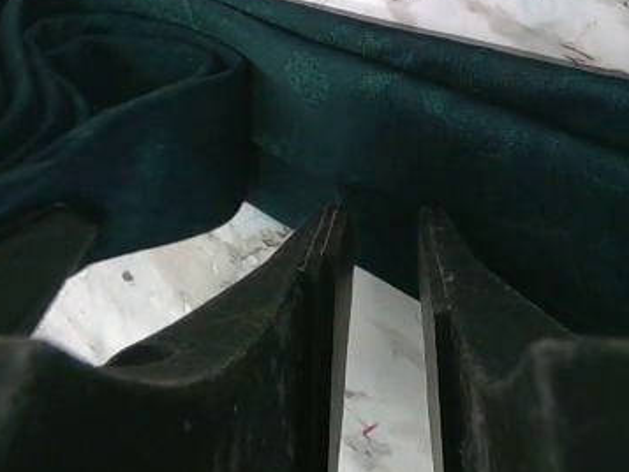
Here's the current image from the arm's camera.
How far apart sideways are the gripper tips and the fabric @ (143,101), and in what direction?
(A) right by 4.8 cm
(B) left by 4.8 cm
B
How far forward until the jaws are level with the fabric?
1.3 cm.
